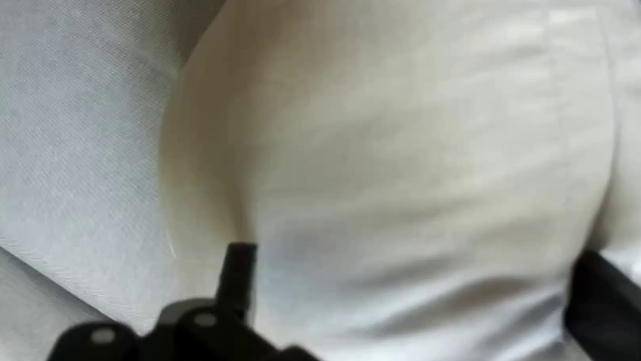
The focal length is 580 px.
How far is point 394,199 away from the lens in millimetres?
157

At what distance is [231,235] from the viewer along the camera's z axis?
0.188 metres

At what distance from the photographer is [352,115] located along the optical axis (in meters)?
0.160

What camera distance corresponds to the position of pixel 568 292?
0.511ft

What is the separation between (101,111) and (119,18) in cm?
7.1

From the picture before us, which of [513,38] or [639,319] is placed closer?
[639,319]

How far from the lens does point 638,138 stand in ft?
0.508

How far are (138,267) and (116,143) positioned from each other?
4.40 inches

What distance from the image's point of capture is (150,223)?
0.423 metres

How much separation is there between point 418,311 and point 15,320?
46.6 cm

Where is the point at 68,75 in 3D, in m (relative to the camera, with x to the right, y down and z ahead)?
(-0.166, -0.069, 0.381)

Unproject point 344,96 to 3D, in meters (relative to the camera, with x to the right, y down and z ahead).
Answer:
(0.006, -0.023, 0.161)

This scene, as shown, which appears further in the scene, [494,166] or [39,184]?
[39,184]

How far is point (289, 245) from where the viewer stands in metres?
0.171

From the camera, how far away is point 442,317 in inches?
6.10

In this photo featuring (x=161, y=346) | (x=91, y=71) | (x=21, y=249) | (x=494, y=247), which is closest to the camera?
(x=161, y=346)

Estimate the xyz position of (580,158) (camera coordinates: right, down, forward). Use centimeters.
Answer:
(6.5, -0.5, 15.1)

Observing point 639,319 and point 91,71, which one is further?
point 91,71

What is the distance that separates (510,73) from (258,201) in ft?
0.257

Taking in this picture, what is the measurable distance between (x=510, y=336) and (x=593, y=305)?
0.021 metres

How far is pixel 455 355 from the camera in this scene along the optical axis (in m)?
0.156

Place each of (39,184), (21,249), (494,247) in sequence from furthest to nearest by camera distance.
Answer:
1. (21,249)
2. (39,184)
3. (494,247)
